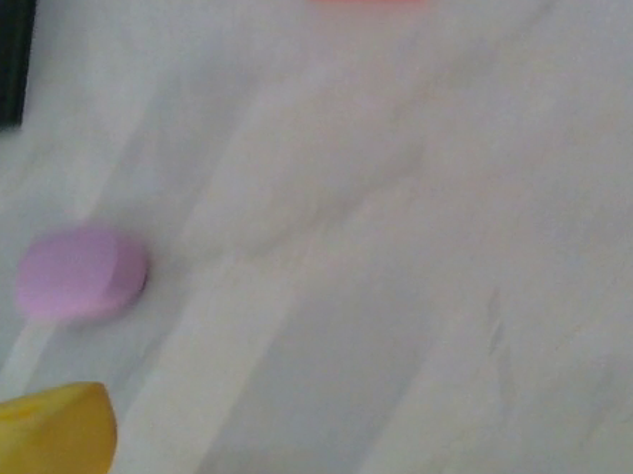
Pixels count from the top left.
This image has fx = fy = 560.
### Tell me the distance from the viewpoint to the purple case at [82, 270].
243 mm.

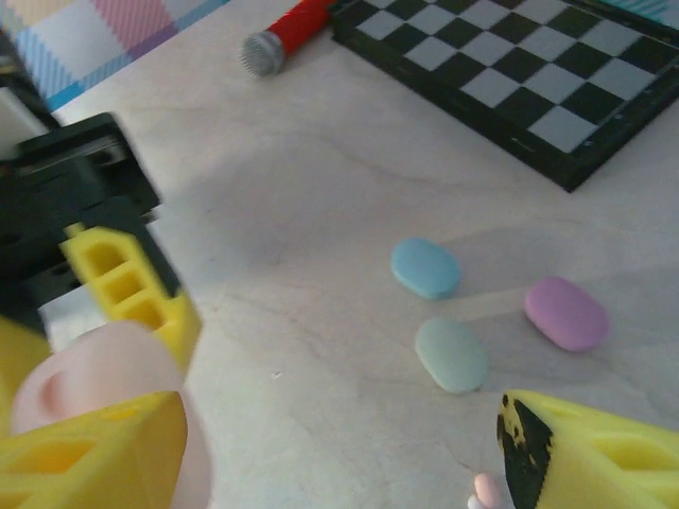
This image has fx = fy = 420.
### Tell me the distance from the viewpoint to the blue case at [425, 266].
343 mm.

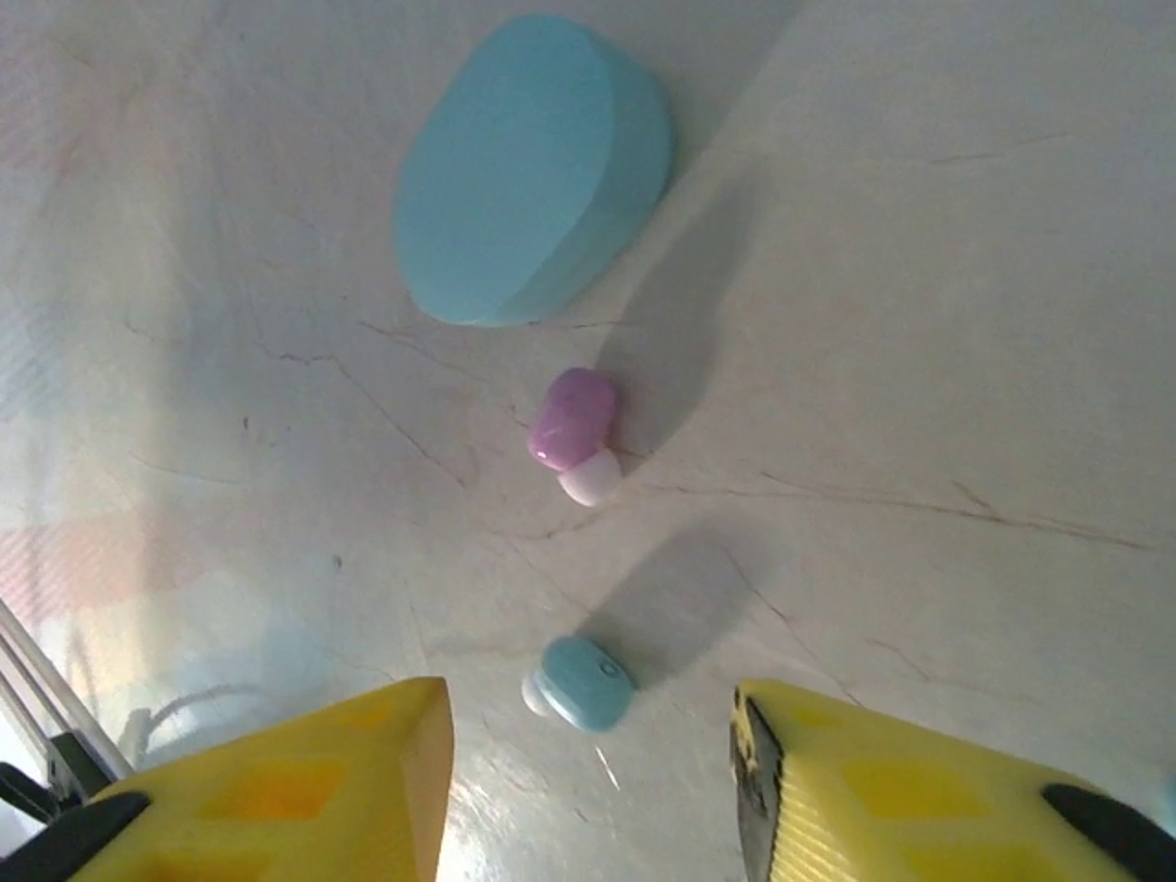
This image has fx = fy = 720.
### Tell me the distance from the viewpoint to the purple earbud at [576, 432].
139 mm.

